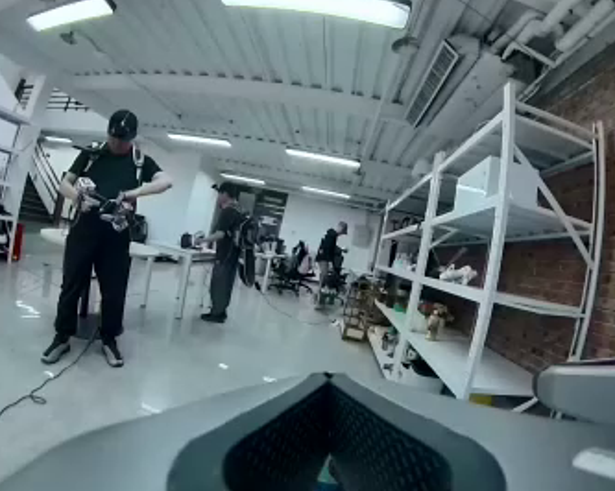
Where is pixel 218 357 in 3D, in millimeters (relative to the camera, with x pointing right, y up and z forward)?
(-751, -938, 2225)

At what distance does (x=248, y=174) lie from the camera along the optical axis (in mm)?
5395

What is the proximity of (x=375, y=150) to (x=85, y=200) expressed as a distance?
13.972 feet

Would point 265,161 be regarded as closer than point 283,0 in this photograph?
No

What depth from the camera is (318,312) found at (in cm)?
471.7

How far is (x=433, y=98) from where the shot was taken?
215.3 centimetres

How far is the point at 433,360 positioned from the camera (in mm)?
1359

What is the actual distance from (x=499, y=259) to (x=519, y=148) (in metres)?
0.824

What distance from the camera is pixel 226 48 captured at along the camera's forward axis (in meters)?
2.534

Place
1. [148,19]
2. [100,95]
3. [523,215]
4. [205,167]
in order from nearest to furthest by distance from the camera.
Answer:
[523,215], [148,19], [100,95], [205,167]

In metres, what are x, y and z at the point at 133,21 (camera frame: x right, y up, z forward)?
(-1.778, 2.221, 2.105)

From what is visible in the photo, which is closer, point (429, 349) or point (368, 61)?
point (429, 349)

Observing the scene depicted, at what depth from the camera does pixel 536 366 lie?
1.273m

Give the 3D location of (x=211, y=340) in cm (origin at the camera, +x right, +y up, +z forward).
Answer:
(-92.2, -90.7, 254.6)

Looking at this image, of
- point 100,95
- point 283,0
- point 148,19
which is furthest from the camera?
point 100,95

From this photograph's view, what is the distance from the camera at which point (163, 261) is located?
19.949ft

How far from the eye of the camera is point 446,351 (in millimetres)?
1533

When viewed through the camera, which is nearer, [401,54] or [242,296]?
[401,54]

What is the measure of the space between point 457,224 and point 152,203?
5.377m

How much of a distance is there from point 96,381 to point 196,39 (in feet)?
10.159

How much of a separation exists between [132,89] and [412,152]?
437.2 centimetres

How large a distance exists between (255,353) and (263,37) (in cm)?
298.4

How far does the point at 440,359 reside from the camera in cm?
138.4
